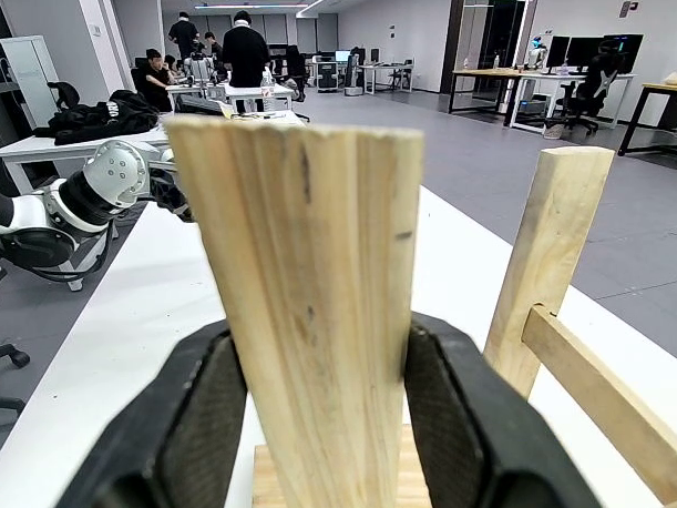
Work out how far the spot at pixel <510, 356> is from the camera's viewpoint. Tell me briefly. Measured from the camera, the spot at pixel <510, 356> is 23.0 centimetres away.
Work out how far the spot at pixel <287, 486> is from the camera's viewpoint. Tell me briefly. Measured from the camera, the spot at pixel <287, 486> is 9.5 centimetres away.
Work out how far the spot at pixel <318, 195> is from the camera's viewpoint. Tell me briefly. Measured from the camera, the spot at pixel <318, 195> is 6.1 centimetres away.
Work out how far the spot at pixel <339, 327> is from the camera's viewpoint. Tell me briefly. Measured from the camera, the spot at pixel <339, 327> is 7.1 centimetres away.
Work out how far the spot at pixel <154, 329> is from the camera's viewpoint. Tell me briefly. Measured from the camera, the spot at pixel <154, 329> is 41.7 centimetres away.
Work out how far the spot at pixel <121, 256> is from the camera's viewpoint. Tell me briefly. Measured from the camera, the spot at pixel <121, 256> is 58.4 centimetres away.
